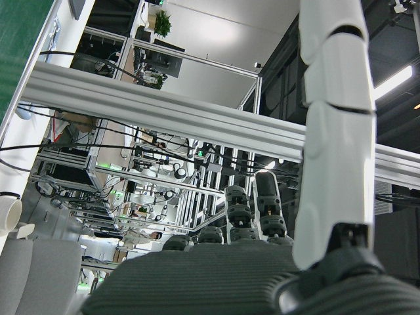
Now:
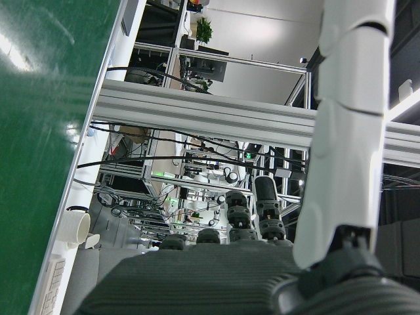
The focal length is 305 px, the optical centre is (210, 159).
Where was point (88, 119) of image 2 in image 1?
[16, 100]
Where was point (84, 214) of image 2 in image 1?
[15, 200]
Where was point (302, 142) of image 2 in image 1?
[232, 139]
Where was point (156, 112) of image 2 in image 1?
[93, 100]
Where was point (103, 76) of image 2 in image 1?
[35, 58]
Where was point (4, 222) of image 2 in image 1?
out of view
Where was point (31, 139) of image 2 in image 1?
out of view
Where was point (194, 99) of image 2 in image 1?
[133, 90]
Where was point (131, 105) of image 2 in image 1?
[68, 91]
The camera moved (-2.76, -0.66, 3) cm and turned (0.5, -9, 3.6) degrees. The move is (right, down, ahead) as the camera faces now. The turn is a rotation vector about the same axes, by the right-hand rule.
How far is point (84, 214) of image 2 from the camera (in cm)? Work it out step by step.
Same point in image 1: (15, 200)
Lens distortion: small
Corrected for the turn = (15, 200) rotated by (-0.5, 9, -3.6) degrees = (79, 209)
Disparity in x = 79 - 84 = -5 px, too small to triangulate
Estimated depth ≈ 84.3 cm
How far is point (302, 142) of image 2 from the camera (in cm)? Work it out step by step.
Same point in image 1: (232, 139)
Lens distortion: small
Corrected for the turn = (232, 139) rotated by (-0.5, 9, -3.6) degrees = (280, 138)
Disparity in x = 280 - 302 = -22 px
Pixels from centre = 280 - 210 = 70 px
Depth = (focal length * move right - pixels from centre * move ahead) / disparity = (305 * (-2.76) - 70 * 3) / (-22) = (-841.8 - 210) / (-22) = -1051.8 / (-22) = 47.8 cm
